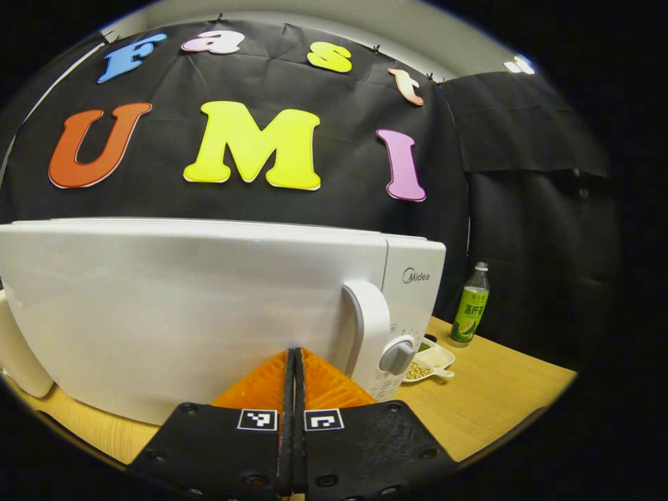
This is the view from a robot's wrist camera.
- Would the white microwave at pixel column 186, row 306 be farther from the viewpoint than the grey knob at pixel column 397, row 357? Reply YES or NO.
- NO.
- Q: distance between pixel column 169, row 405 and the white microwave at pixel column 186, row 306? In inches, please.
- Straight line: 4.4 in.
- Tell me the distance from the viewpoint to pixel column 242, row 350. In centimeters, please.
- Depth: 11.7 cm.
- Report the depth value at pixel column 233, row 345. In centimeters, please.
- It's roughly 11.4 cm from the lens.
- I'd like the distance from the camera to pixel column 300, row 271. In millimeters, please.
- Maybe 125 mm.
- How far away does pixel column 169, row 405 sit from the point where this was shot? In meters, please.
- 0.096 m, roughly.
